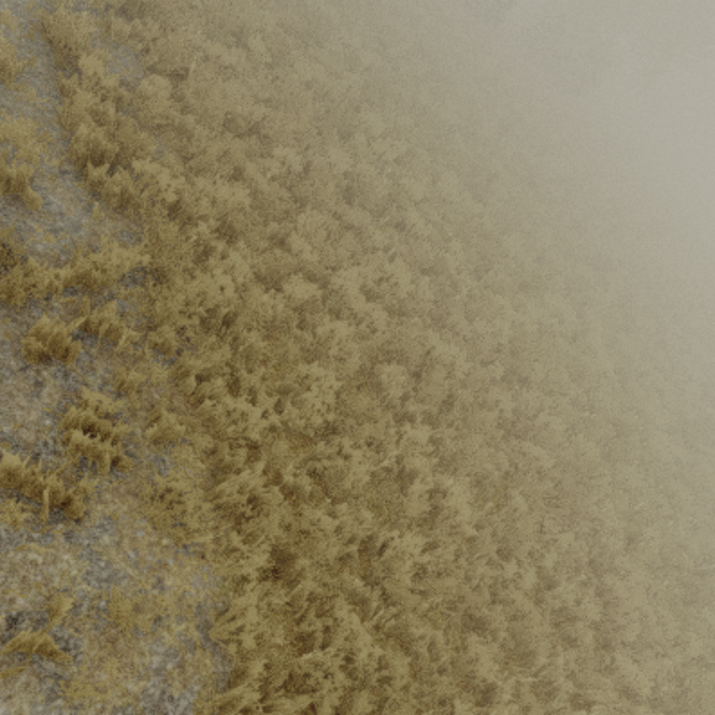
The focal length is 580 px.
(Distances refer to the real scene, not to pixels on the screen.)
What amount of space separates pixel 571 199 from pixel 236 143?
16277 millimetres

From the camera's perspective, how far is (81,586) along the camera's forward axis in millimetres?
4161

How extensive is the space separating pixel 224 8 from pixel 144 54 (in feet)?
8.65

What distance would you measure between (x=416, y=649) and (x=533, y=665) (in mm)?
1647

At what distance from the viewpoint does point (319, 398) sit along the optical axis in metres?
6.39

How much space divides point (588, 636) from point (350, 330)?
16.7ft

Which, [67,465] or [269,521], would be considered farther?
[269,521]

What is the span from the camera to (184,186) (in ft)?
25.0

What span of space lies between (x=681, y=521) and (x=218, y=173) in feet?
34.0

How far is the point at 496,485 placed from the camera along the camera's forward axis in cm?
855

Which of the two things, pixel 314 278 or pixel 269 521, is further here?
pixel 314 278

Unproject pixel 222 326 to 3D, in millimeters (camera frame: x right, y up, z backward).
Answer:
(-1648, 350, -7027)

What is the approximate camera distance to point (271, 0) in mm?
13756

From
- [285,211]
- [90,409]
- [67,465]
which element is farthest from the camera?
[285,211]

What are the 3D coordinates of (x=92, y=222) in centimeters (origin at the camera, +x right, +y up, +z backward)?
(-297, 149, -653)

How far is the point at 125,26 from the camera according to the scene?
9056mm

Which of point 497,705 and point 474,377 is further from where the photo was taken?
point 474,377

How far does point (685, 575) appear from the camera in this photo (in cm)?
943

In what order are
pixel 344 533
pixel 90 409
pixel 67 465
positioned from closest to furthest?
pixel 67 465 < pixel 90 409 < pixel 344 533

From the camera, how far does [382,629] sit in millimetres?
5767

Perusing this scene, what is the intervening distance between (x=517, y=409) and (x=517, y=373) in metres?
0.78

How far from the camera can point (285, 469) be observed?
20.6 ft

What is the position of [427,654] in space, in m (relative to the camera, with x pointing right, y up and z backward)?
(0.70, -3.00, -5.60)
